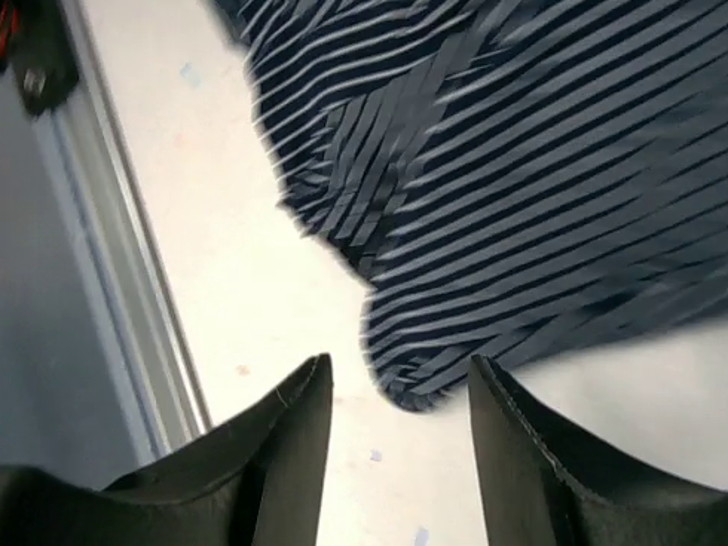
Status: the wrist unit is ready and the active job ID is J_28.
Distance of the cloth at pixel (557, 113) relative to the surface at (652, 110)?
30 millimetres
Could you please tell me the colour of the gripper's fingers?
Black
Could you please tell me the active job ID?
The active job ID is J_28.
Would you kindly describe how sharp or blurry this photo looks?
The photo is rather soft and blurry, especially towards the edges.
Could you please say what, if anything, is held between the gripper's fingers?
Nothing appears to be held
